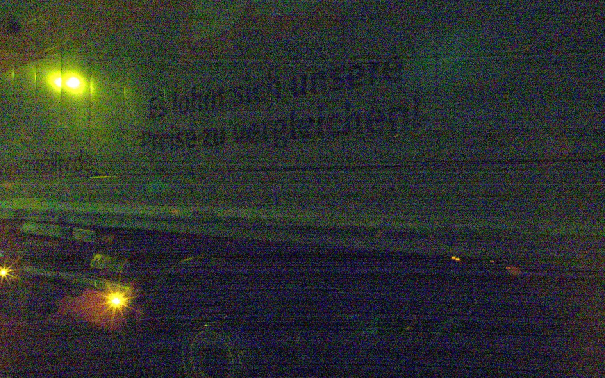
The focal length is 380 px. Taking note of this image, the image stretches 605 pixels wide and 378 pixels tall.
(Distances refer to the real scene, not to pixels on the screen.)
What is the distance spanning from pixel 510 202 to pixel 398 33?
0.71 metres

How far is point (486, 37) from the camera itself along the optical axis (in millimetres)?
1398

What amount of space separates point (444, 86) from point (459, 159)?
0.85 ft

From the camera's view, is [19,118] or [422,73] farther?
[19,118]

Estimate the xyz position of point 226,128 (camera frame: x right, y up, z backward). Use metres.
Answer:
(-0.42, 0.32, -2.09)

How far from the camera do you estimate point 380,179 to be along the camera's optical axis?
58.4 inches

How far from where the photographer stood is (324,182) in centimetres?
167

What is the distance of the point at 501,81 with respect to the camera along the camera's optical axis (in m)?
1.30

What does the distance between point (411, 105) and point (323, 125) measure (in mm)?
371

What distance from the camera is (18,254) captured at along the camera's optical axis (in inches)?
207

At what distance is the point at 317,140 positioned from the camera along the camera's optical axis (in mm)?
1853

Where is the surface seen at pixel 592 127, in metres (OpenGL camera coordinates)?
(0.95, 0.19, -1.26)

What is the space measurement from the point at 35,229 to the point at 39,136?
0.77 metres

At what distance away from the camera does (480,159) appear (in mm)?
1279

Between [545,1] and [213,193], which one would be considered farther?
[213,193]

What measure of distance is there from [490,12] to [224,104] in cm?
129

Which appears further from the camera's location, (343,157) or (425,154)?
(343,157)

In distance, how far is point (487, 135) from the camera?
127 centimetres

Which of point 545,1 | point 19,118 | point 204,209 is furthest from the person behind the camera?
point 19,118

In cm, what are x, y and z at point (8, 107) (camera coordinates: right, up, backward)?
(-265, 70, -342)

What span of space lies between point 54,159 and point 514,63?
3.09 m

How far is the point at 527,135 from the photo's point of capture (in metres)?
1.29

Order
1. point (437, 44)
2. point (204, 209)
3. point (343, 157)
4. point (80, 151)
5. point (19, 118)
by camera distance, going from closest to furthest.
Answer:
point (437, 44), point (343, 157), point (204, 209), point (80, 151), point (19, 118)
